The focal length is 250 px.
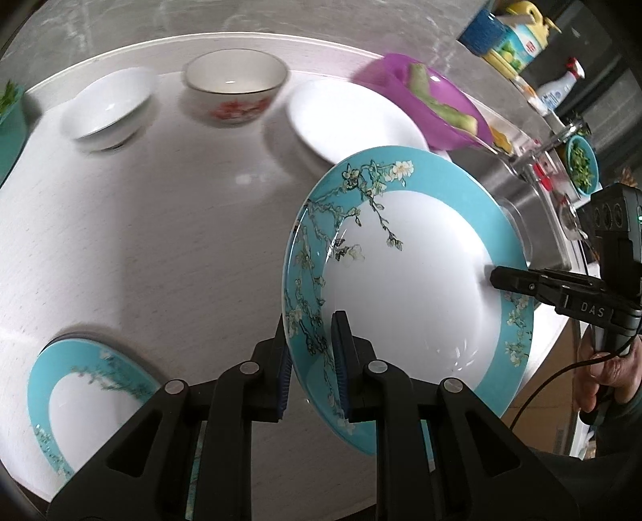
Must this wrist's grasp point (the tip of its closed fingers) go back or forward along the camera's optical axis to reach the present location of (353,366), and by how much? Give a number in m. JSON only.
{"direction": "back", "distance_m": 0.054}

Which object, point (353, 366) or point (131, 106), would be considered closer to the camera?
point (353, 366)

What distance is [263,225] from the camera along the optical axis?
0.23m

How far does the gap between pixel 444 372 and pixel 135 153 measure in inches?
14.52

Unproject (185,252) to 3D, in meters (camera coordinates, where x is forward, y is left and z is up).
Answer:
(0.202, 0.114, 0.004)

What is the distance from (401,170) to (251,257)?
0.479 ft

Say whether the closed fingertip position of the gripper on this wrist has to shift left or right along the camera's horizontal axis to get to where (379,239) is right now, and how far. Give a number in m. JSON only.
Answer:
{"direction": "right", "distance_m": 0.043}

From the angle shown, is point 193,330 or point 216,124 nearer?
point 193,330

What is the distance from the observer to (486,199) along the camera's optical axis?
0.16 meters

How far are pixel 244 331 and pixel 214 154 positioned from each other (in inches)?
7.49

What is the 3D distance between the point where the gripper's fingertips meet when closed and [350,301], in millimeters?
24

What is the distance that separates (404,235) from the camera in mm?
159

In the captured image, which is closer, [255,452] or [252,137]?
[255,452]

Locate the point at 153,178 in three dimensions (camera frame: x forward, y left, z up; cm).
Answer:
(21.2, 17.0, 8.4)

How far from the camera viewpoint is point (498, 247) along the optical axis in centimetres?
16.5

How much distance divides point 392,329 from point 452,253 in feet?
0.26

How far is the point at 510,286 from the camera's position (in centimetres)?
14.5

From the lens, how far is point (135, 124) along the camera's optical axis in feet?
0.62

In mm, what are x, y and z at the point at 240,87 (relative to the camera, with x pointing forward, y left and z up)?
(270, 99, 235)

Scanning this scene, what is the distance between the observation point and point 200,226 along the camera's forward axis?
0.21 meters

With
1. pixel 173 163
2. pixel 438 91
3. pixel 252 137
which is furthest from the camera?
pixel 438 91

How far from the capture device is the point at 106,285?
16.7cm

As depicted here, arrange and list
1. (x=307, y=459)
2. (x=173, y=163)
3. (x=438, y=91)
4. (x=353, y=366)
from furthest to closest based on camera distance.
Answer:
(x=438, y=91), (x=173, y=163), (x=307, y=459), (x=353, y=366)

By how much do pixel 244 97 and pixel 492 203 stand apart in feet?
0.81

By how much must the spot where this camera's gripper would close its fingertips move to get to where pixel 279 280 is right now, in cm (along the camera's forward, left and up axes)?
(9.0, 3.0, 1.4)

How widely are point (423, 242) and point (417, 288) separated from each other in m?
0.03

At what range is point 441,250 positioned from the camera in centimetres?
16.5
